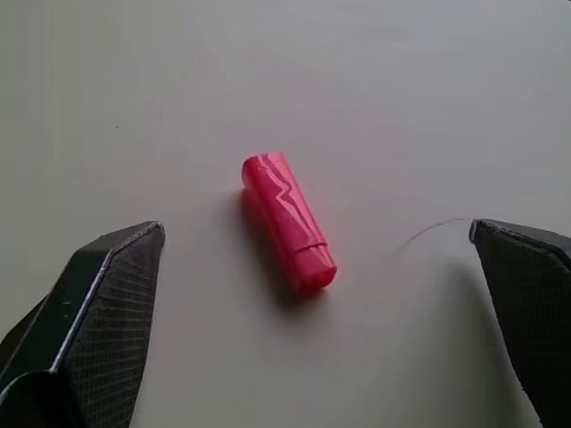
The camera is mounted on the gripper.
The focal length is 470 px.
### Looking at this picture, how long is the red cap, in m? Digits only.
0.034

### Do you know how wide the red cap is, in m? Digits only.
0.011

### The red cap — depth, in m? Digits only.
0.099

